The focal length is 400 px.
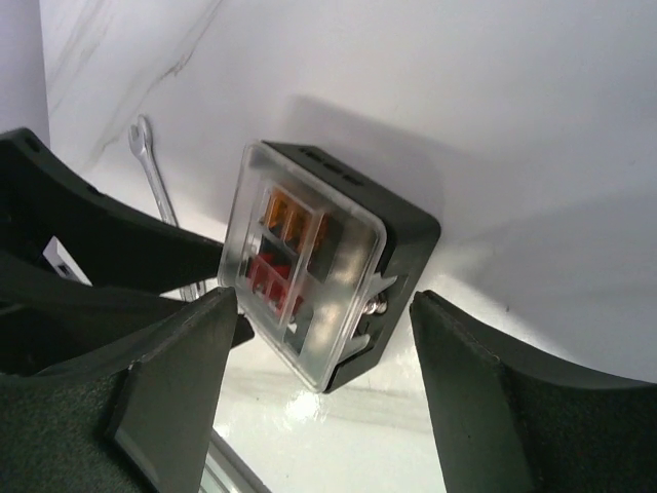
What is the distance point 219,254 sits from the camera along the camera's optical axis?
0.730 ft

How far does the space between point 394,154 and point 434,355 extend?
9.5 centimetres

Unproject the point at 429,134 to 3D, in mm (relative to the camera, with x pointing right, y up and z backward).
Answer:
(41, 47, -169)

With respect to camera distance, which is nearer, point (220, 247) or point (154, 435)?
point (154, 435)

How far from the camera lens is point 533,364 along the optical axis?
0.080m

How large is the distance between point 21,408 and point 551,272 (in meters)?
0.154

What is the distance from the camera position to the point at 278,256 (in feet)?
0.592

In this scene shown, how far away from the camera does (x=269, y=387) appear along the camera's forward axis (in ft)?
0.874

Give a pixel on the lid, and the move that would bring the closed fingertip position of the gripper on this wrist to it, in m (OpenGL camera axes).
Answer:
[308,277], offset (-0.004, 0.005, -0.020)

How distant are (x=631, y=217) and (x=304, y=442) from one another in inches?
8.23

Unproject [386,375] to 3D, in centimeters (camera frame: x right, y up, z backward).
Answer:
(2.6, -6.2, -19.5)

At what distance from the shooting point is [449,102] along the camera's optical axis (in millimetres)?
162

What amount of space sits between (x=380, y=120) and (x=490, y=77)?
50 millimetres

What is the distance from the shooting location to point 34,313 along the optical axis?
133mm

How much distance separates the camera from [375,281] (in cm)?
15.0

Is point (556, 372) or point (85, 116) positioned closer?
point (556, 372)

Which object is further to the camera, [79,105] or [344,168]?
[79,105]

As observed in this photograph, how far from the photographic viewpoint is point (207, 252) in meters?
0.219
